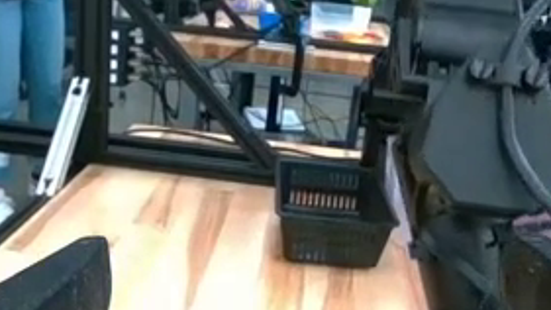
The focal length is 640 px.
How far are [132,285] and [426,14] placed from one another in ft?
1.065

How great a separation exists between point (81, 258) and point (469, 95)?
0.736 feet

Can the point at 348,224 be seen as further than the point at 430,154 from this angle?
Yes

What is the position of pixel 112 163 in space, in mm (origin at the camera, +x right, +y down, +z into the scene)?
(-206, 11, 801)

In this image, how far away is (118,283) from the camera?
0.533 m

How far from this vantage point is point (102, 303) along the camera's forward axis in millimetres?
101

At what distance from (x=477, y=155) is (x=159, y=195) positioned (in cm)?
50.3

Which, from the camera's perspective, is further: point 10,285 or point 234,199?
point 234,199

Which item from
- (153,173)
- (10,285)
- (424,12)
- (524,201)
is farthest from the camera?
(153,173)

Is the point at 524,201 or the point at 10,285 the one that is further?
the point at 524,201

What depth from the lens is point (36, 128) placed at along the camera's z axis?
0.809 meters

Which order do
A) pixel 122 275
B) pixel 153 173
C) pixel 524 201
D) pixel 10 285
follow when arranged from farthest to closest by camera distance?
pixel 153 173 → pixel 122 275 → pixel 524 201 → pixel 10 285

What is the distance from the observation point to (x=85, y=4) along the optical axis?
0.736m

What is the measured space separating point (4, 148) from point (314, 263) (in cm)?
44.6

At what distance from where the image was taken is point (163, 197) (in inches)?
28.45

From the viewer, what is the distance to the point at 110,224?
640mm

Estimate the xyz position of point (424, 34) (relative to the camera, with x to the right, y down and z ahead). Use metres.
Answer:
(0.083, -0.067, 0.359)

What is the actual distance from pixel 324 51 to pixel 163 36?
3.305 ft

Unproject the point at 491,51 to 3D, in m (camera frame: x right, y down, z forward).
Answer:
(0.118, -0.056, 0.353)

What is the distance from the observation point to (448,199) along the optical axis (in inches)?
10.92

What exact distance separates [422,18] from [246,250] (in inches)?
12.55

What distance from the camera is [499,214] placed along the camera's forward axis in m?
0.277

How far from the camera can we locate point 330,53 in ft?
5.584
